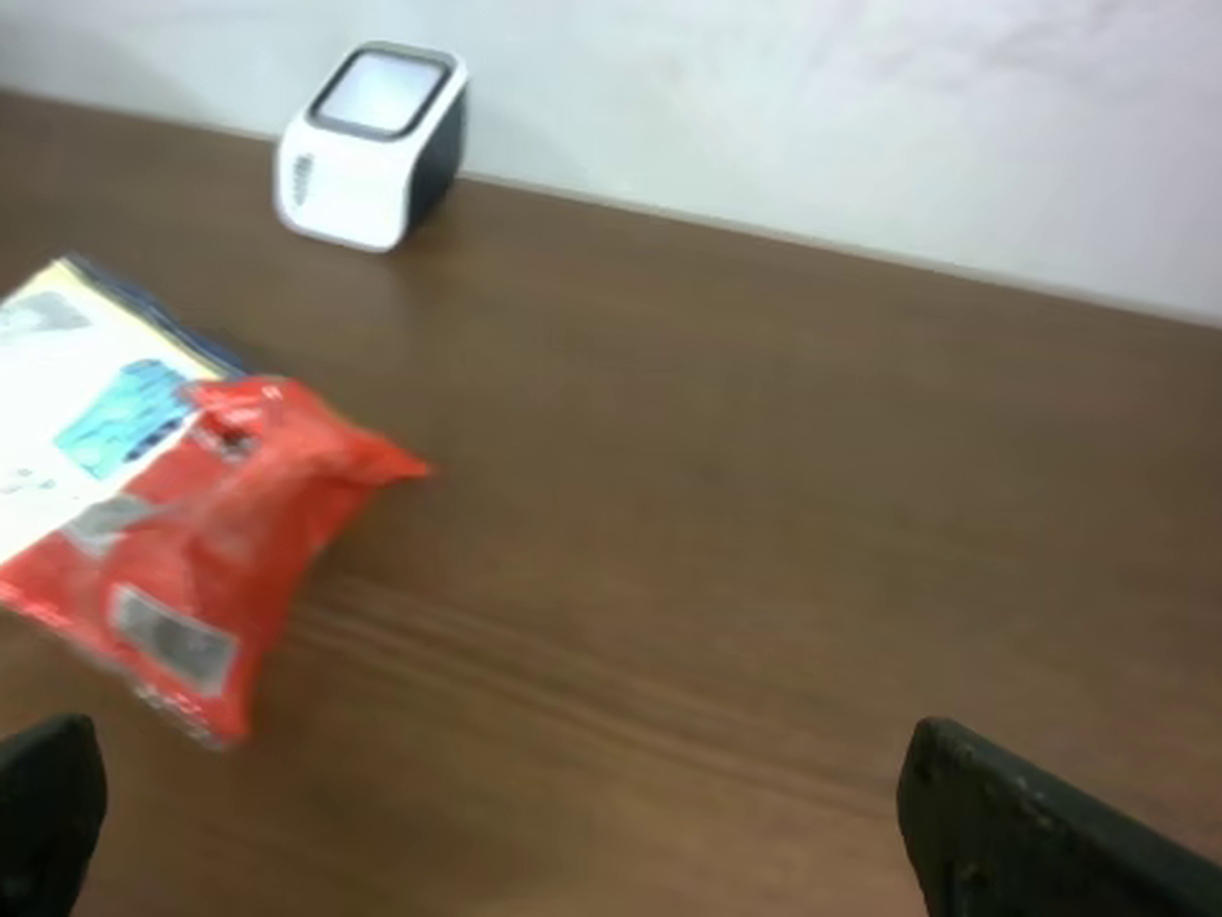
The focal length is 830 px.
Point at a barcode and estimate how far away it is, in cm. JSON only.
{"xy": [192, 650], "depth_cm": 26.1}
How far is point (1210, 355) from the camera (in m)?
0.503
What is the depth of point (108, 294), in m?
0.380
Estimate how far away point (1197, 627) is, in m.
0.337
